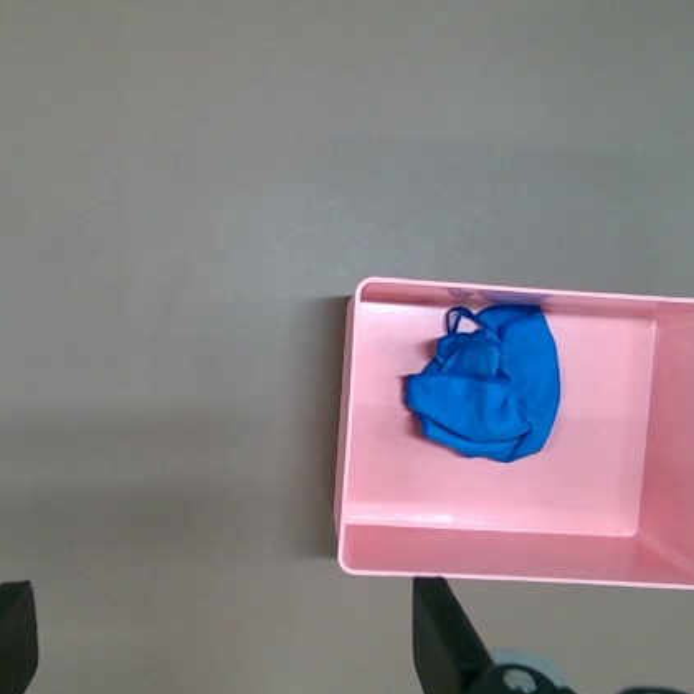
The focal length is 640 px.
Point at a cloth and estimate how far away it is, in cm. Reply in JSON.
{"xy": [484, 397], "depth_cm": 57.2}
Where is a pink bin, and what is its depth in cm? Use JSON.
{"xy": [620, 503], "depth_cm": 63.0}
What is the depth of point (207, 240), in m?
0.605
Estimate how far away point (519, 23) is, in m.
0.600
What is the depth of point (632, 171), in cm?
61.1
